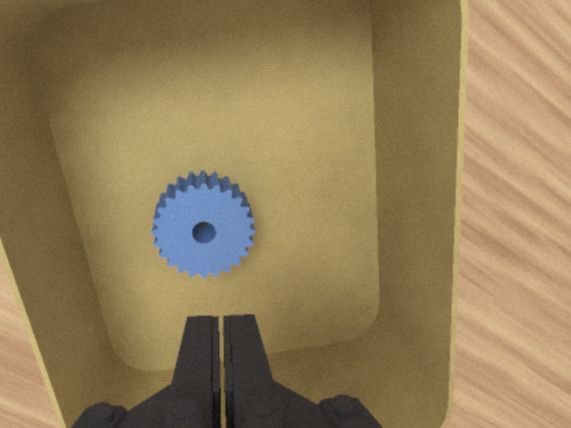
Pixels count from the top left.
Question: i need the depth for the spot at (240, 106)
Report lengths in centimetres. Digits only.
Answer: 22.1

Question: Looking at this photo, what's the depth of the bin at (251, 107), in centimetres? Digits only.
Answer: 22.2

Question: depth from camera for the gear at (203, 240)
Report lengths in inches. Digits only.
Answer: 8.8

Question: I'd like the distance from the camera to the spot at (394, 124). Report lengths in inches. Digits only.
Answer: 8.3

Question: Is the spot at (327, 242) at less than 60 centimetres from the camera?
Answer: Yep

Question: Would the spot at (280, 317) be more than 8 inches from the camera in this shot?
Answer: Yep

